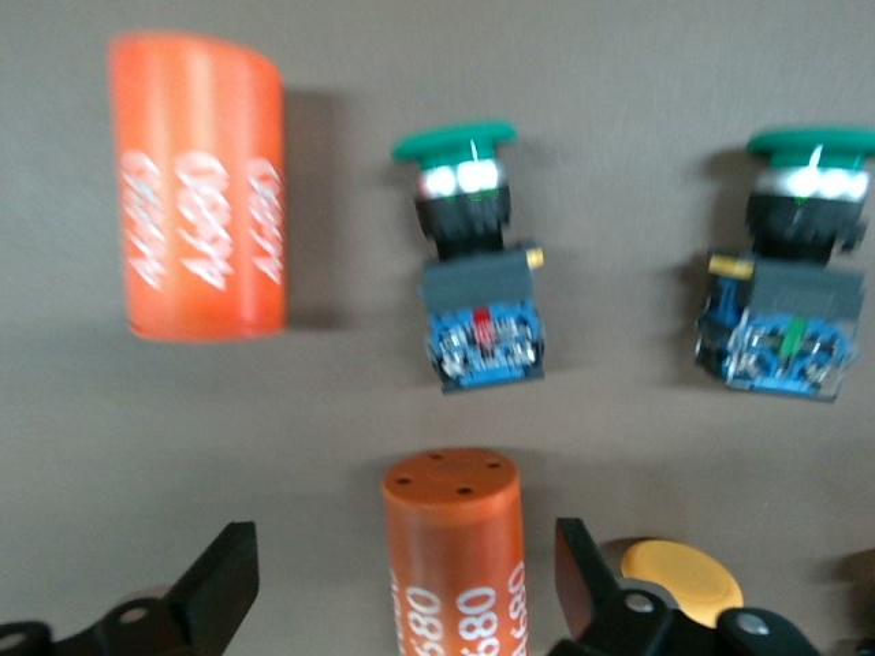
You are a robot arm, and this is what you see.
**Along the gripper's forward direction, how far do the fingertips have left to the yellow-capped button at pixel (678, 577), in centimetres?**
1.1

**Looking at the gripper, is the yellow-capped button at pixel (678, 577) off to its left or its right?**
right

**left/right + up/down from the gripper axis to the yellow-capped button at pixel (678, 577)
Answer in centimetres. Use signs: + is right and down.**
9.0, 2.1

